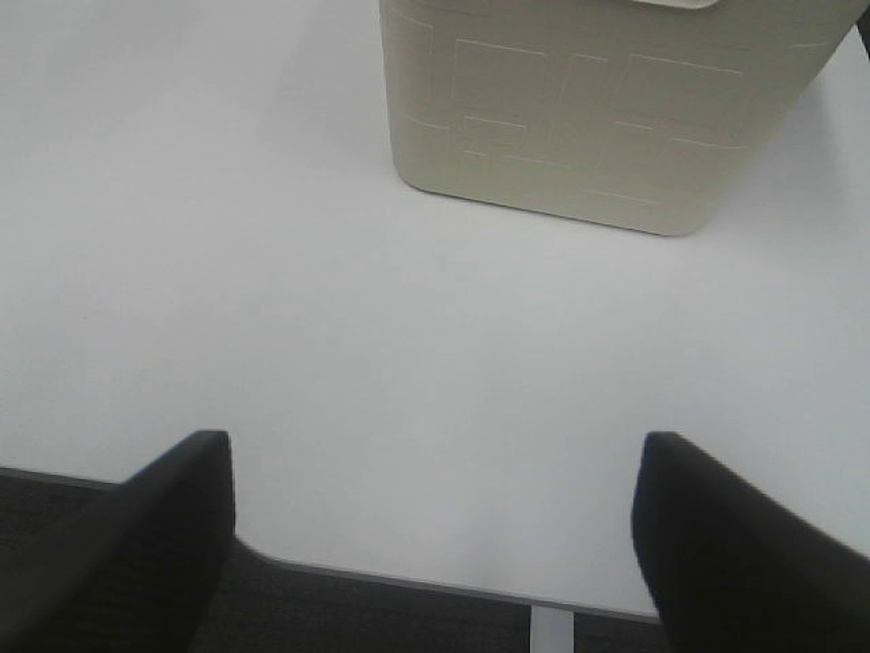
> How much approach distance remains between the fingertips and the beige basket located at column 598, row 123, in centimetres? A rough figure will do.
About 30 cm along the axis.
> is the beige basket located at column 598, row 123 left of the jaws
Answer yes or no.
no
